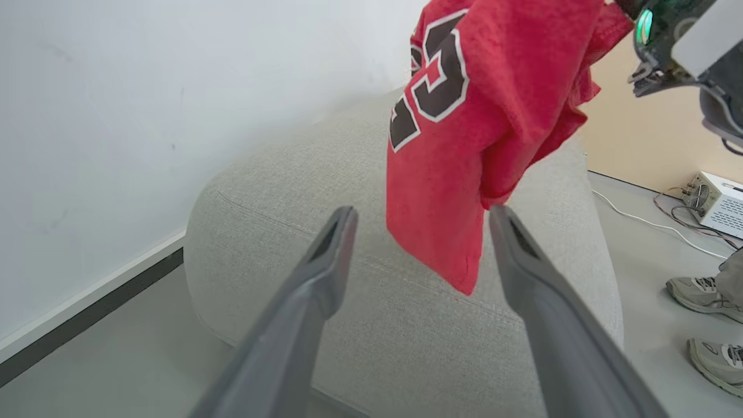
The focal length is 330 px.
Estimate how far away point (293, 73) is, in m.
0.79
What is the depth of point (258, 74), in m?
0.69
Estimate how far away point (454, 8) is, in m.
0.19
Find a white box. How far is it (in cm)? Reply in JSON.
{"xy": [725, 202], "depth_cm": 123.3}
